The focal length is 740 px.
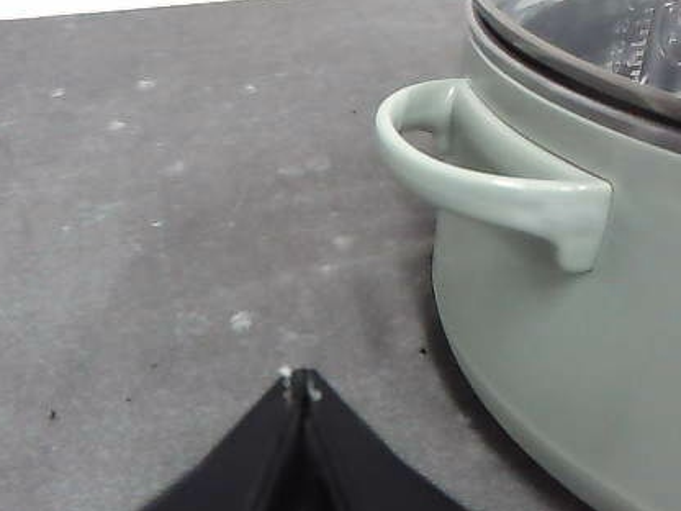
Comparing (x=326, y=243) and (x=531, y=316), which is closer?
(x=531, y=316)

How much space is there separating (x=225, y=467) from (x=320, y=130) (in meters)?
0.403

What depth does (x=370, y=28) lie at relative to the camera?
2.106ft

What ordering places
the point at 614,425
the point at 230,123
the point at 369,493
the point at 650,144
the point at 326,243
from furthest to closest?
1. the point at 230,123
2. the point at 326,243
3. the point at 614,425
4. the point at 650,144
5. the point at 369,493

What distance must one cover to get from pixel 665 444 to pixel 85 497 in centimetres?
18.0

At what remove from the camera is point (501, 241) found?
0.212 m

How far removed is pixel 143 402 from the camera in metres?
0.285

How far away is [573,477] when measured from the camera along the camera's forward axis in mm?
221

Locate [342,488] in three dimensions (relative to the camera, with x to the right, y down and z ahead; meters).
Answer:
(0.000, 0.028, 0.089)

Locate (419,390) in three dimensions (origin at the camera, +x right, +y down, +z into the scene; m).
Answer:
(0.030, 0.052, 0.290)

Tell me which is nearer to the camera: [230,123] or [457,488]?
[457,488]

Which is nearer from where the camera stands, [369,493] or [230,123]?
[369,493]

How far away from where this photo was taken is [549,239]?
17.7 cm

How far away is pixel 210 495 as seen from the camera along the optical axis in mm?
87

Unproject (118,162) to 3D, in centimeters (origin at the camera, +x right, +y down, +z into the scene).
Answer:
(-13.7, -5.7, 45.0)

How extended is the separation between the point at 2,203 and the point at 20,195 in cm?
1.1

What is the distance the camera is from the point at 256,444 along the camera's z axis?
0.101 meters

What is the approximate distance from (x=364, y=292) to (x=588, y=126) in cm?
17.9

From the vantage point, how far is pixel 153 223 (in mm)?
392

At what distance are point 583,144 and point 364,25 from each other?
508 millimetres

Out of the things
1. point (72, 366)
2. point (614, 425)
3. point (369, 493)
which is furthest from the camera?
point (72, 366)

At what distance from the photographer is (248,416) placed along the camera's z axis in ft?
0.362

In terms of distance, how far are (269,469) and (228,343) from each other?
223 millimetres
